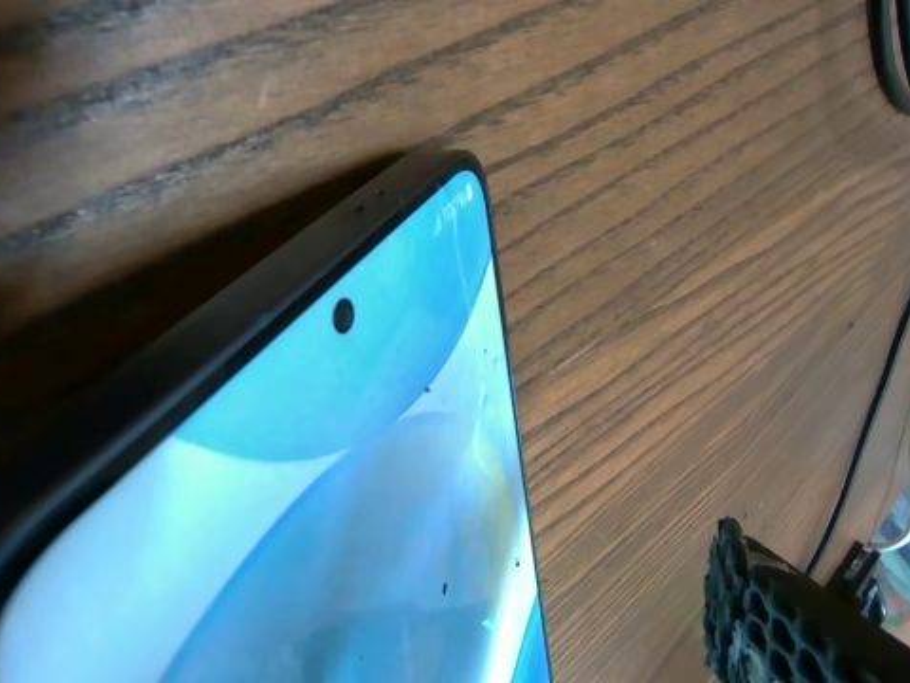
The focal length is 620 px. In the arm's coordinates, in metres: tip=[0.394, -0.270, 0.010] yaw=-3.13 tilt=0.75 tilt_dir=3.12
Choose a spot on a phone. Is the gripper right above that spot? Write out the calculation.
Phone: pixel (279, 539)
Where the gripper would land: (466, 521)
Error right in the image ≈ -0.033 m
Error up in the image ≈ 0.023 m, after correcting for the viewing angle (in raw pixels, the point is below the landing spot)
Image right, in the arm's axes = (cos(yaw), sin(yaw)) = (cos(-3.13), sin(-3.13)) = (-1.000, -0.012)
Image up, in the arm's axes = (-sin(yaw), cos(yaw)) = (0.012, -1.000)
Move = error right · image right + error up · image up = -0.033 · (-1.000, -0.012) + 0.023 · (0.012, -1.000) = (0.033, -0.023) m
Target = tip + move = (0.394, -0.270) + (0.033, -0.023) = (0.427, -0.293) m
Distance to move = √(0.033² + (-0.023)²) = 0.040 m
Lined up (within 0.02 m)? 0.040 ≥ 0.02, so no
